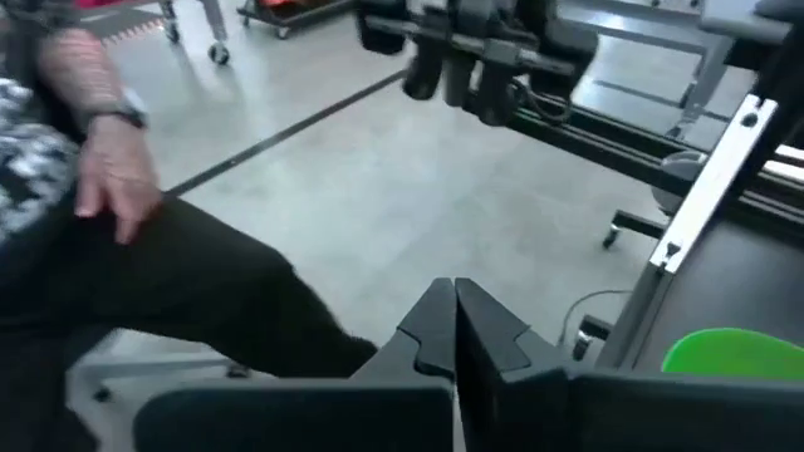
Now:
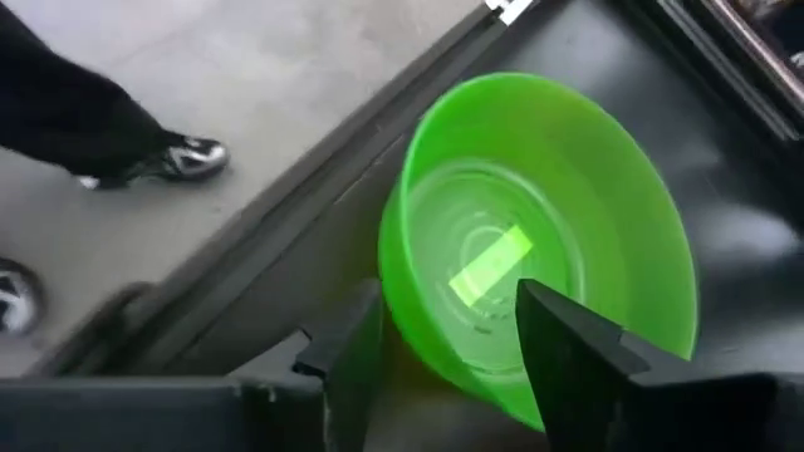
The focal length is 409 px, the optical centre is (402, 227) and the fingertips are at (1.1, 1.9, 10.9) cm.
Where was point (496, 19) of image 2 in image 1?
[664, 271]
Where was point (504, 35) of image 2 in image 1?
[672, 280]
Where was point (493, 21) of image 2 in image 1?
[662, 273]
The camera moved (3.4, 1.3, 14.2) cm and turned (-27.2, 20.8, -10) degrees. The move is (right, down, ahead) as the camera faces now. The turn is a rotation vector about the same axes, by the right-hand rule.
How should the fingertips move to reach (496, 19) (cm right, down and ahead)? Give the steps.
Same point in image 1: (664, 271)
Lens distortion: small
Corrected for the turn = (664, 271) rotated by (27.2, -20.8, 10) degrees = (499, 106)
Parallax in y = 106 - 19 = 87 px
Pixels from centre = 106 - 227 = -121 px
Depth = (focal length · move down - pixels from centre · move ahead) / parallax = (409 · 1.3 - (-121) · 14.2) / 87 = (531.7 - (-1718.2)) / 87 = 2249.9 / 87 = 25.9 cm
Right of the camera = (x - centre x) · depth / focal length = (496 - 402) · 25.9 / 409 = 6.0 cm
Down from the camera = (y - centre y) · depth / focal length = (19 - 227) · 25.9 / 409 = -13.2 cm
From the fingertips = (right, down, depth) - fingertips = (6.0, -13.2, 25.9) - (1.1, 1.9, 10.9) = (4.9, -15.1, 15.0) cm
Would closing now pinch that exact spot? no
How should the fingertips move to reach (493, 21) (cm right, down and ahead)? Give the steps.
Same point in image 1: (662, 273)
Lens distortion: small
Corrected for the turn = (662, 273) rotated by (27.2, -20.8, 10) degrees = (497, 107)
Parallax in y = 107 - 21 = 86 px
Pixels from centre = 107 - 227 = -120 px
Depth = (focal length · move down - pixels from centre · move ahead) / parallax = (409 · 1.3 - (-120) · 14.2) / 86 = (531.7 - (-1704)) / 86 = 2235.7 / 86 = 26.0 cm
Right of the camera ≈ 5.8 cm
Down from the camera ≈ -13.3 cm
From the fingertips = (right, down, depth) - fingertips = (5.8, -13.3, 26.0) - (1.1, 1.9, 10.9) = (4.7, -15.2, 15.1) cm
Would closing now pinch that exact spot? no
